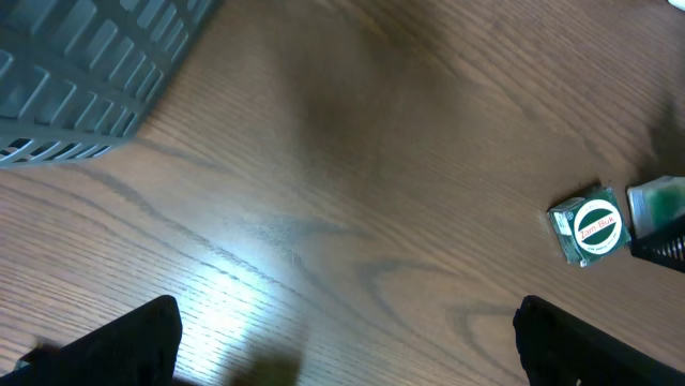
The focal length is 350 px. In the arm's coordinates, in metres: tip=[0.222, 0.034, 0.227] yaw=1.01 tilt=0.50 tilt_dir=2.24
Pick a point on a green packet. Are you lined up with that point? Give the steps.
Green packet: pixel (585, 219)
Spot straight below the gripper: (299, 231)
Gap right in the image ≈ 0.287 m
Gap up in the image ≈ 0.014 m
Image right, in the arm's axes = (cos(yaw), sin(yaw)) = (cos(1.01), sin(1.01)) = (0.532, 0.847)
Image up, in the arm's axes = (-sin(yaw), cos(yaw)) = (-0.847, 0.532)
Move = gap right * image right + gap up * image up = 0.287 * (0.532, 0.847) + 0.014 * (-0.847, 0.532) = (0.141, 0.251) m
Goal = tip + move = (0.222, 0.034) + (0.141, 0.251) = (0.363, 0.285) m
Length of the move = sqrt(0.141^2 + 0.251^2) = 0.288 m
Lined up (within 0.02 m)? 0.288 >= 0.02, so no
